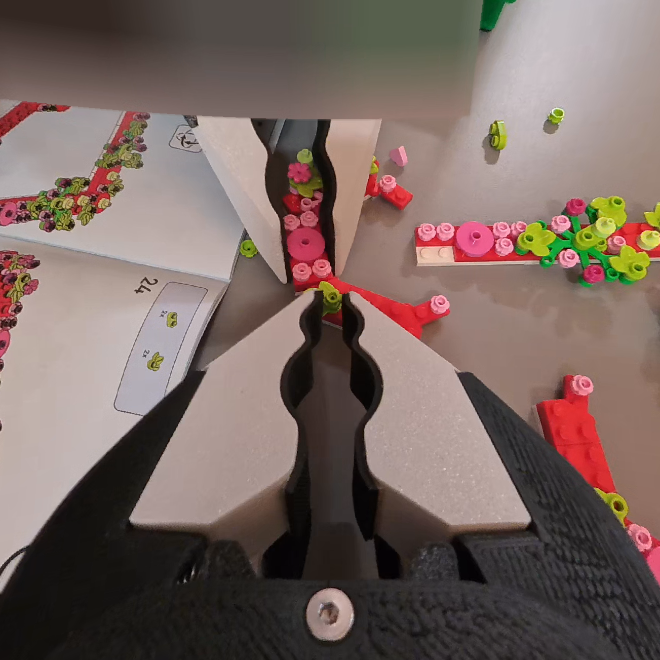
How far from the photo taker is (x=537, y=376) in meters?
0.161

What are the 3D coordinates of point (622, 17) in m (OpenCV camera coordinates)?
(0.176, -0.187, 0.246)

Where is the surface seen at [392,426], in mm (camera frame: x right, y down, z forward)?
(13, 20, 81)

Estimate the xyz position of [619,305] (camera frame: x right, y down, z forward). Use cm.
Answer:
(12.3, -1.0, 17.3)

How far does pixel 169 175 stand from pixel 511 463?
0.188 metres

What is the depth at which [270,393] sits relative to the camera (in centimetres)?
9.0

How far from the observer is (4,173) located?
0.621 feet

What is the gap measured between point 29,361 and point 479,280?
183mm

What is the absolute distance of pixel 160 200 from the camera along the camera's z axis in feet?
0.612

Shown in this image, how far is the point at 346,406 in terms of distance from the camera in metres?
0.155

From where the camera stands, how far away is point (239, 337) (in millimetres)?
165

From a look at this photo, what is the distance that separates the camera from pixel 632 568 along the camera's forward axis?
2.28 inches

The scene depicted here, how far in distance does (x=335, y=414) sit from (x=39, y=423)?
0.351 feet

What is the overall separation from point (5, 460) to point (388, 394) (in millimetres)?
142

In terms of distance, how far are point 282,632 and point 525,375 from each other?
0.141m

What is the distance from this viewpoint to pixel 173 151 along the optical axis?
198mm

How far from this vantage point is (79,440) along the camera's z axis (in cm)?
14.6
